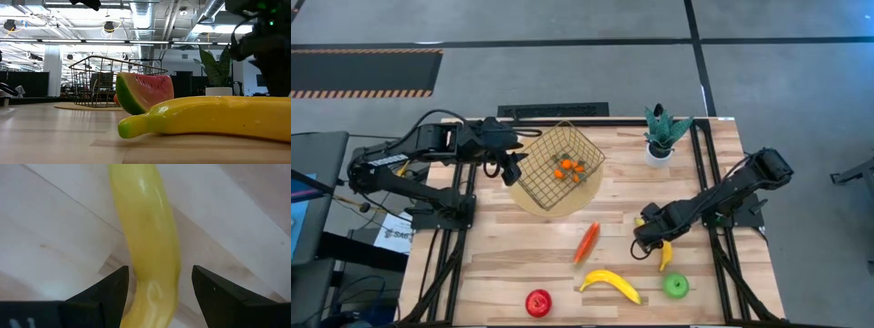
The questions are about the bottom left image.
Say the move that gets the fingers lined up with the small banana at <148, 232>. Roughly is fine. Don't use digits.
left: zero inches, up: one inch
